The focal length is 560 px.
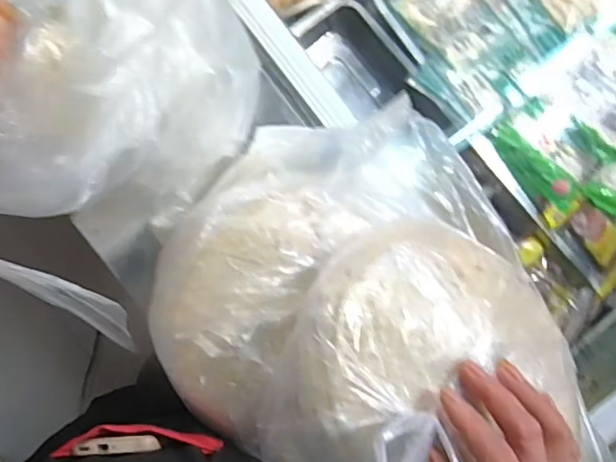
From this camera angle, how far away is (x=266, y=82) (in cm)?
54.4

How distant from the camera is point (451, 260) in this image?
38.0 cm

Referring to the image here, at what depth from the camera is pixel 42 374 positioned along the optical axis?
1.082 metres

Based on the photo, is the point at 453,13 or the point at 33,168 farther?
the point at 453,13

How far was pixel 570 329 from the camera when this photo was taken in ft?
2.489

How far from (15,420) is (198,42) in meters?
0.957

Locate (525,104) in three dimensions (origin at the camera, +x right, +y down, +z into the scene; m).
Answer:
(0.299, -0.172, 0.829)

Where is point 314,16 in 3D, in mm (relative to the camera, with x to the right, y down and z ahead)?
(3, -282, 774)

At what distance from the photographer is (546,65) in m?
0.845

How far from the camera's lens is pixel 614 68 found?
851mm

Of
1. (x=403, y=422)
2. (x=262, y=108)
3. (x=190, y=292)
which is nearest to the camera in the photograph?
(x=403, y=422)

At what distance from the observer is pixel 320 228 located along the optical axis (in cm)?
42.9

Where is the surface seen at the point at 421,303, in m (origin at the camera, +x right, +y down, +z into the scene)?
(0.069, 0.047, 0.350)

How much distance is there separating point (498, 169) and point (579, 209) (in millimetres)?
135

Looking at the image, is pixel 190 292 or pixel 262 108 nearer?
pixel 190 292

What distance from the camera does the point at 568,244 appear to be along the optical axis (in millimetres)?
809

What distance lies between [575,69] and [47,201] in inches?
29.79

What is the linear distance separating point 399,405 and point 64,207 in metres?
0.254

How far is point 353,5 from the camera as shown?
805 millimetres

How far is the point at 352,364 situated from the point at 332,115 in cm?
28.3

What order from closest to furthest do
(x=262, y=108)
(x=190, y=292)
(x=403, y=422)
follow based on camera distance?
1. (x=403, y=422)
2. (x=190, y=292)
3. (x=262, y=108)

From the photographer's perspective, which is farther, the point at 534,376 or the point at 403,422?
the point at 534,376

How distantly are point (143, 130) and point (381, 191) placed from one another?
0.679 feet
